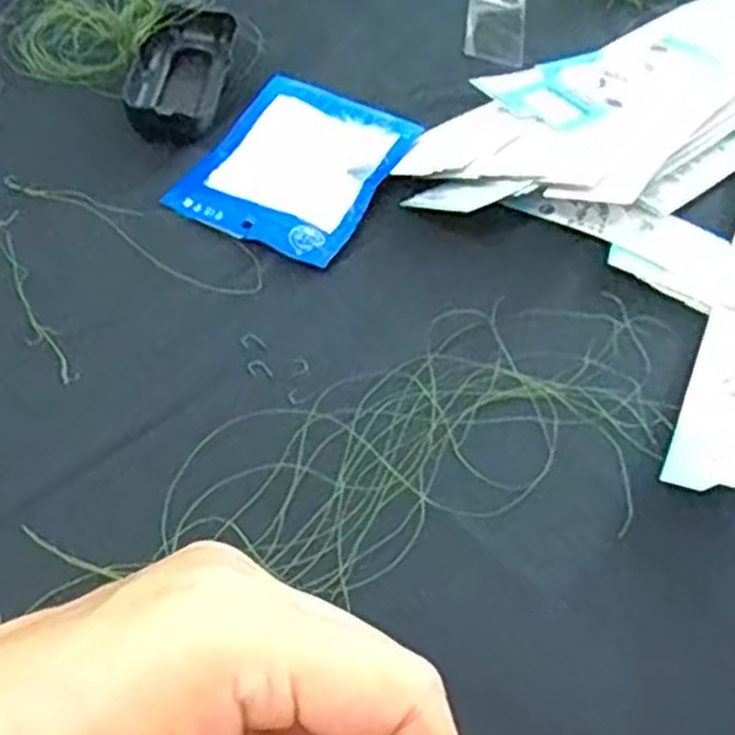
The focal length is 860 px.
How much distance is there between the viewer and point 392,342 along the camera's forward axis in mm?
417

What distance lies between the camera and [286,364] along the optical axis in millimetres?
400

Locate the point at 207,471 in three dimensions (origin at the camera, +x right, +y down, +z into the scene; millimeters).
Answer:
(-67, 44, 352)

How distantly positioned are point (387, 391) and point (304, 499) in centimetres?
7.1

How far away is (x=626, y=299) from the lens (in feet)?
1.52

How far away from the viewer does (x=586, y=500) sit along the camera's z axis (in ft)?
1.24

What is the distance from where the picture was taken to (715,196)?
52.1 cm

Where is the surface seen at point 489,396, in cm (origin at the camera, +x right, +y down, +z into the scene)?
(5.6, 1.4, 40.5)

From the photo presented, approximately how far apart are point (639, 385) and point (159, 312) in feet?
0.76

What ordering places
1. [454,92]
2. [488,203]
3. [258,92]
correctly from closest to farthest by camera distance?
[488,203] → [258,92] → [454,92]

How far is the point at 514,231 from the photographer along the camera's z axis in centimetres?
48.1

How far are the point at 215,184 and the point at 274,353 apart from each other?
5.02 inches

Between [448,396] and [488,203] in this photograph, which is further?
[488,203]

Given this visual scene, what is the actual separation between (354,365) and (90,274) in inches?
5.37

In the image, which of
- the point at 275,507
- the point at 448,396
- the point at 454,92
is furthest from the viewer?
the point at 454,92

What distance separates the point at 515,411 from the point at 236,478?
135 millimetres

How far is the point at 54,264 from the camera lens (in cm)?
40.8

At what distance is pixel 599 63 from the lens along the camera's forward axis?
0.54 meters

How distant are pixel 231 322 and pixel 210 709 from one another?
273 mm

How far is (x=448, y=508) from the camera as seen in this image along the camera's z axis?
364 mm

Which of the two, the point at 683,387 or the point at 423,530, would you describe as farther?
the point at 683,387

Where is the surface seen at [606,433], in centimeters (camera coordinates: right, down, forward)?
(10.7, 3.0, 40.2)

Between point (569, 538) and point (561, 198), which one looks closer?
point (569, 538)
